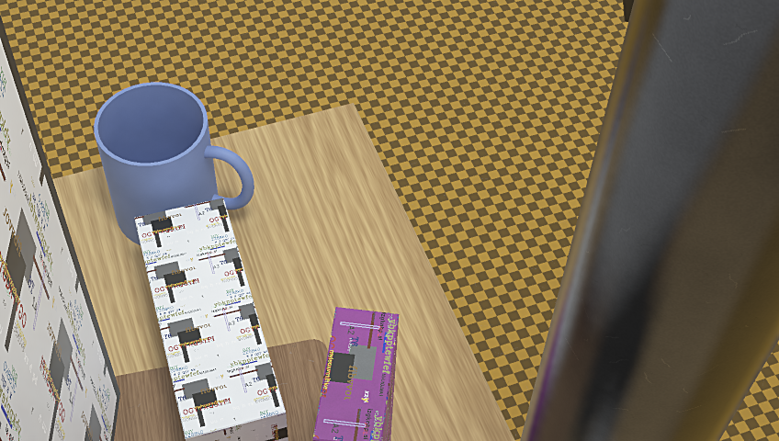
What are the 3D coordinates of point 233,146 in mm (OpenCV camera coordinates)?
(-137, -65, 1030)

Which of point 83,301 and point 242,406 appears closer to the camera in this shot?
point 83,301

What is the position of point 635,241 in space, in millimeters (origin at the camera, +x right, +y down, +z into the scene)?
(68, 6, 326)

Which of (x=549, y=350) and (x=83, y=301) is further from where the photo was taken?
(x=83, y=301)

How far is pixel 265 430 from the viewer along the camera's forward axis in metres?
0.810

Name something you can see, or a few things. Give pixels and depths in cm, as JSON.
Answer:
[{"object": "box", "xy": [210, 326], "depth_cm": 83.7}]

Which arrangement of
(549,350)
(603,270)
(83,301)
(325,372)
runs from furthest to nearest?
(325,372) > (83,301) > (549,350) > (603,270)

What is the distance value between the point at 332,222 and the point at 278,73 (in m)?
1.417

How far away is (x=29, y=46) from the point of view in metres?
2.382

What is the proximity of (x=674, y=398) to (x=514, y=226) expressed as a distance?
1.767m

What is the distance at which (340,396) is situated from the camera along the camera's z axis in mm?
685

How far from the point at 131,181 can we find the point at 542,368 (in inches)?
20.52

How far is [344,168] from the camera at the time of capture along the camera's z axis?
1019 millimetres

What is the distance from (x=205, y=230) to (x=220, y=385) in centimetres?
13.5

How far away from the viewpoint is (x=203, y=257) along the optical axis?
874mm

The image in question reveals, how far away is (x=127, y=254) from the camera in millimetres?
957

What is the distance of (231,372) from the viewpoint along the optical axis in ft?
2.675

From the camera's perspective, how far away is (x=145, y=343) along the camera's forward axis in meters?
0.907
